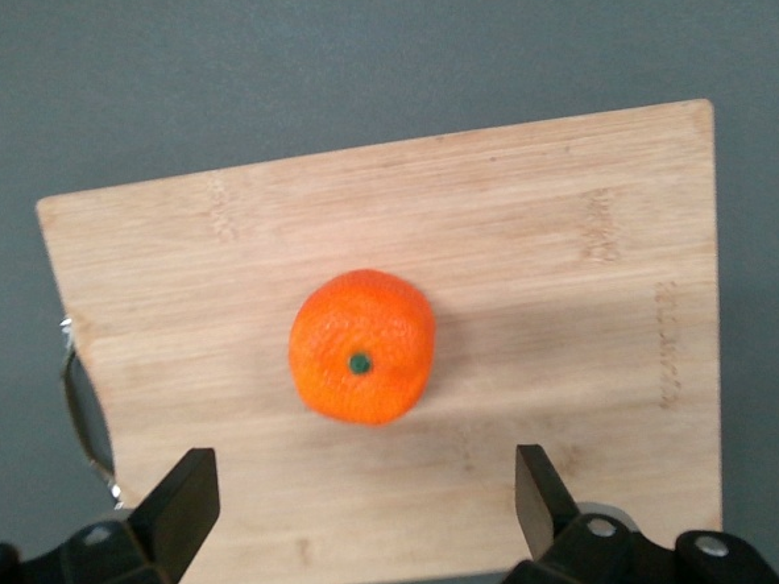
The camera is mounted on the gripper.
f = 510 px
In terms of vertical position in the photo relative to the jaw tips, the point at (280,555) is further down.
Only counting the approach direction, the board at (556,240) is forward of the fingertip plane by 9.3 cm.
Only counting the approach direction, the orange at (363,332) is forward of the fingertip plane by 4.6 cm.
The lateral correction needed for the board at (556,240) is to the right.
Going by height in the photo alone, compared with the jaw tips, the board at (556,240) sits higher.
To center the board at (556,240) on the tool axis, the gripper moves 8.6 cm to the right and 7.7 cm up.
